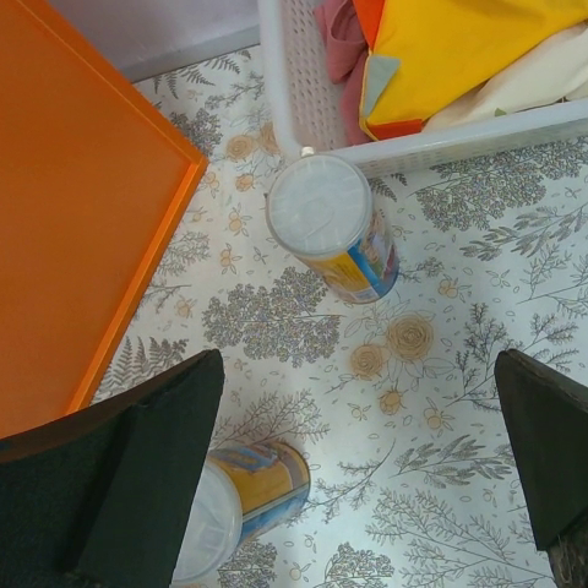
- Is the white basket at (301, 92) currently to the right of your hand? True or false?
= false
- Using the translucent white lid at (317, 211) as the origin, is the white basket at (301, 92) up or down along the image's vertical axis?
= up
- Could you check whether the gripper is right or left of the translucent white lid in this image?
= right
